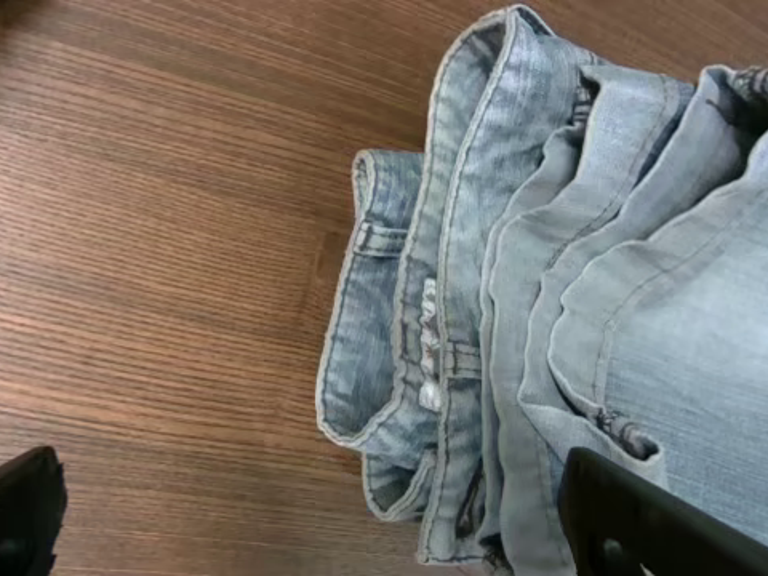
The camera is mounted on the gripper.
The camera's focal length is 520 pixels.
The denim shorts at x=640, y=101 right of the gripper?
yep
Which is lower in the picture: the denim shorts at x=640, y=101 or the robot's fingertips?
the robot's fingertips
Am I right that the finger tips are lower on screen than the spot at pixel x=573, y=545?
nope
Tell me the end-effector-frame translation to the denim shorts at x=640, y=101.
10.9 cm to the right, 5.3 cm up and 11.2 cm forward
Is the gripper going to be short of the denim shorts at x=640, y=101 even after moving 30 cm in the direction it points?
nope
